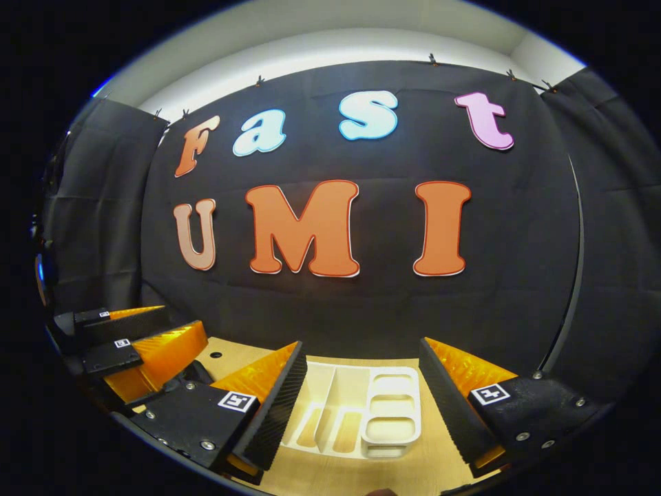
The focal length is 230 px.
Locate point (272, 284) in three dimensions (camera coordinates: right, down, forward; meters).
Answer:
(-0.195, 0.135, 0.712)

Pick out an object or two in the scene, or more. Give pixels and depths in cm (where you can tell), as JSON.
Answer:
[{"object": "bookshelf", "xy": [359, 417]}, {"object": "table", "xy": [421, 455]}, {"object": "schoolbag", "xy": [196, 372], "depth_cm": 50.2}]

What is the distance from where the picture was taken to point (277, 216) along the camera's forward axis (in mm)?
659

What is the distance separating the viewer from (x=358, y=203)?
59.7 centimetres

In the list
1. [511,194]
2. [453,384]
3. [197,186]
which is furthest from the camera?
[197,186]

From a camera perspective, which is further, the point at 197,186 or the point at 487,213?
the point at 197,186

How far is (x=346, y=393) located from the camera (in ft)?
1.348

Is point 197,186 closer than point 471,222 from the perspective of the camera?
No

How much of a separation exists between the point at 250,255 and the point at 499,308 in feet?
2.829

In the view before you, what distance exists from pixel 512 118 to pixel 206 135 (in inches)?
47.63

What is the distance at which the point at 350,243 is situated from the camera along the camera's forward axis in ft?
2.019

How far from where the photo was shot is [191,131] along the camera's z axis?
2.528 ft

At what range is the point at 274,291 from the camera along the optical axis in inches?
28.23

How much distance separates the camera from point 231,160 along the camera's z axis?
70.6 centimetres

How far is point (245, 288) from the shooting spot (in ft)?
2.459

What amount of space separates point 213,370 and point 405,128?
1.101 m

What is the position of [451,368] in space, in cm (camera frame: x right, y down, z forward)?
(6.3, 7.4, 8.9)

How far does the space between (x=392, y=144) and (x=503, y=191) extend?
14.54 inches
